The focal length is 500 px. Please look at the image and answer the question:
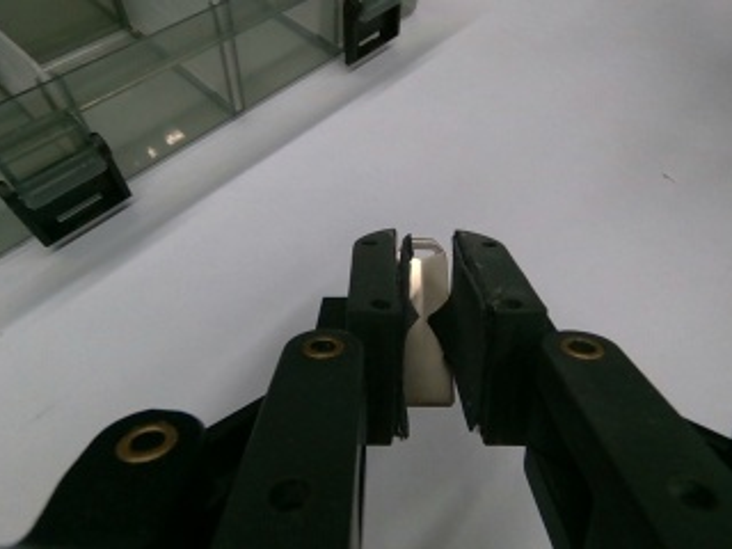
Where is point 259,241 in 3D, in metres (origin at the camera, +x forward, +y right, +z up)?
(0.148, -0.031, 0.010)

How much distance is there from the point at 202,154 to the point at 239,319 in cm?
6.1

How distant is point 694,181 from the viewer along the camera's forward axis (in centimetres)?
17.2

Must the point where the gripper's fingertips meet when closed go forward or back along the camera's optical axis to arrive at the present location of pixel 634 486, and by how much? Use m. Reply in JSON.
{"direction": "back", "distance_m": 0.068}

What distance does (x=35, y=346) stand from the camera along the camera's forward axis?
0.13m

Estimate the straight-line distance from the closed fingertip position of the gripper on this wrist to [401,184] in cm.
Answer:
6.1

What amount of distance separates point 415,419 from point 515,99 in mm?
131

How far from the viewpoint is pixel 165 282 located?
13.9cm

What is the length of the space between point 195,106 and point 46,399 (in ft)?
0.30

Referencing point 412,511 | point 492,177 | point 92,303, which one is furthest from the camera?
point 492,177

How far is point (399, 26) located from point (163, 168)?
0.10 meters

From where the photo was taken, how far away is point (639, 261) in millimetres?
153

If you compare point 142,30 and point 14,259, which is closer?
point 14,259

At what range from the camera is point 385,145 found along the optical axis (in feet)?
0.56

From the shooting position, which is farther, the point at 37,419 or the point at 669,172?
the point at 669,172

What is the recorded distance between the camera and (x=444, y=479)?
11.7 cm

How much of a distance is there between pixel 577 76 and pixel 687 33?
7.3cm

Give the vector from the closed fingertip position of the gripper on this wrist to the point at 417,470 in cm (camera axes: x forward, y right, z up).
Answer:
(0.7, -0.4, -4.5)

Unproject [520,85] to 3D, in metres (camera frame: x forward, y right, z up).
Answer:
(0.193, 0.061, 0.075)

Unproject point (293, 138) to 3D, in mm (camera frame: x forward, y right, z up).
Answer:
(170, -24, 46)

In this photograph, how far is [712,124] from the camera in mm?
189

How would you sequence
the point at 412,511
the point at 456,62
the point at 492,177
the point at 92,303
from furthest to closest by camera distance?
the point at 456,62 > the point at 492,177 > the point at 92,303 > the point at 412,511

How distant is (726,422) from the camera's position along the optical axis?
0.418ft

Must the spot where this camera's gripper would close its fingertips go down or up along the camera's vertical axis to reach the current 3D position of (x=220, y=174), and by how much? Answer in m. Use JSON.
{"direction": "up", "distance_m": 0.034}

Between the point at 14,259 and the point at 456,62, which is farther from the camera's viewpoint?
the point at 456,62

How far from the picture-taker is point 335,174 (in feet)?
0.54

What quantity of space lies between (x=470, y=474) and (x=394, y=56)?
0.514 ft
